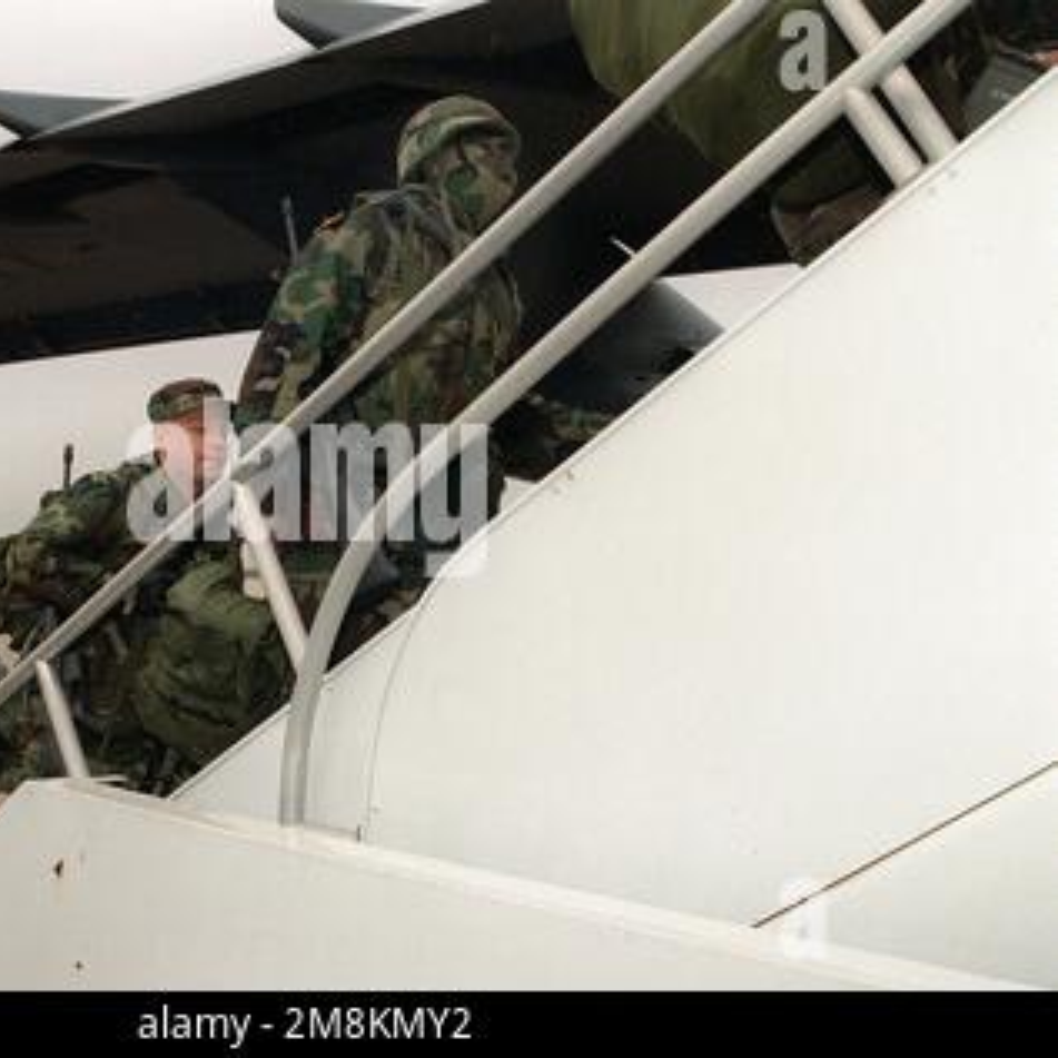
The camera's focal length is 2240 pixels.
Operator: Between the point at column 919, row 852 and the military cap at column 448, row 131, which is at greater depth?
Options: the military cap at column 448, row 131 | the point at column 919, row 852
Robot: the military cap at column 448, row 131
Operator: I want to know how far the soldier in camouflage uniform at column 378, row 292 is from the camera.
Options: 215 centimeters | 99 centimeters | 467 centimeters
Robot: 467 centimeters
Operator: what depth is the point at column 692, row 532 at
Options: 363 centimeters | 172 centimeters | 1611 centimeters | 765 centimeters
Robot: 363 centimeters
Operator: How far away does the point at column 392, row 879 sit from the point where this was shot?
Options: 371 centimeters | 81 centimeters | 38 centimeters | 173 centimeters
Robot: 371 centimeters
